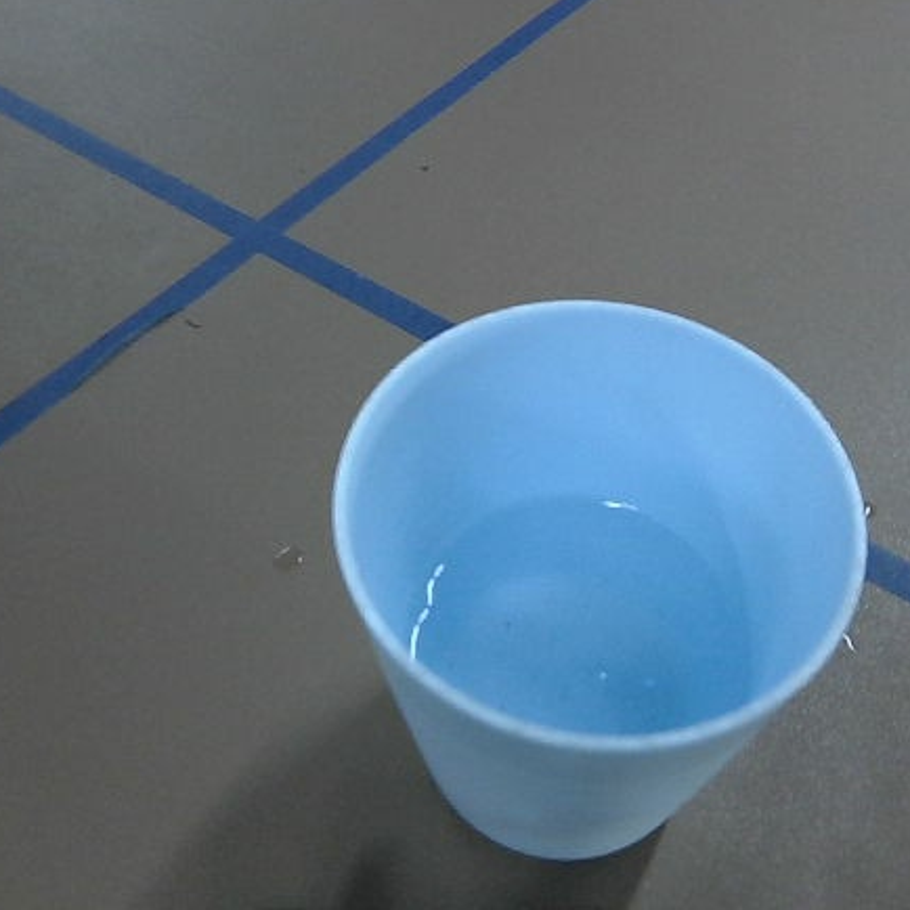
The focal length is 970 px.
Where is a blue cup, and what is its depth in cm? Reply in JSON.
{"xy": [602, 527], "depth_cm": 20.0}
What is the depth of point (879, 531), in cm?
23.2
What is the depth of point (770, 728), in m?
0.201
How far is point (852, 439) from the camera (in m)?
0.250
